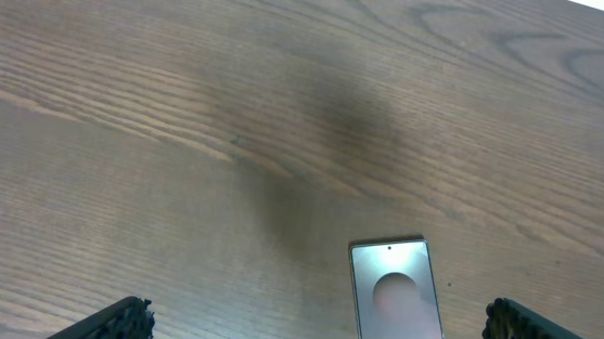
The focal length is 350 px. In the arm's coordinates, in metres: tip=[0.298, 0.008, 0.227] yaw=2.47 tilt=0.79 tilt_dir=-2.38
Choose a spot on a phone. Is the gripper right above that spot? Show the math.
Phone: at (397, 309)
Going straight down, the gripper lands at: (284, 314)
Offset right in the picture ≈ 0.102 m
Offset up in the picture ≈ 0.005 m
Picture right, in the arm's axes = (cos(yaw), sin(yaw)) = (cos(2.47), sin(2.47)) = (-0.783, 0.622)
Picture up, in the arm's axes = (-sin(yaw), cos(yaw)) = (-0.622, -0.783)
Move = offset right * picture right + offset up * picture up = 0.102 * (-0.783, 0.622) + 0.005 * (-0.622, -0.783) = (-0.083, 0.060) m
Goal = tip + move = (0.298, 0.008) + (-0.083, 0.060) = (0.215, 0.068) m
Length of the move = sqrt((-0.083)^2 + 0.060^2) = 0.102 m
Lined up (within 0.02 m)? 0.102 >= 0.02, so no
